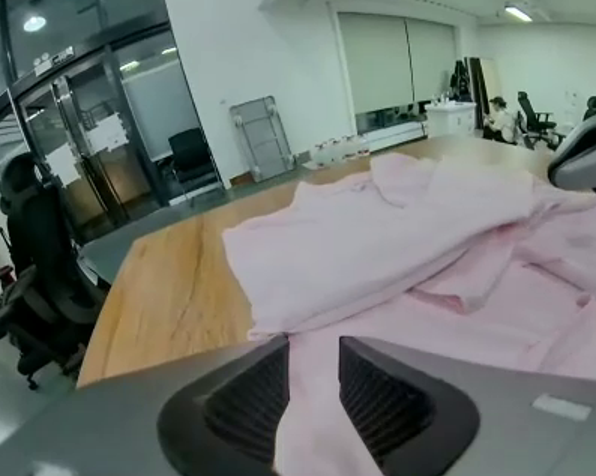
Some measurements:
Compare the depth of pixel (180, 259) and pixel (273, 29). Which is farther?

Pixel (273, 29).

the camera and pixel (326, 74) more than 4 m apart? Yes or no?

No.

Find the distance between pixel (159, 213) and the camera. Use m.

3.13 m.

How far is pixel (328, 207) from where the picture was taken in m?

0.37 m.

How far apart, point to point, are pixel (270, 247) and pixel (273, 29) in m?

3.64 m.

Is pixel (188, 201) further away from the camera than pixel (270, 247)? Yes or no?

Yes.

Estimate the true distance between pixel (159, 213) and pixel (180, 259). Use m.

3.38 m.

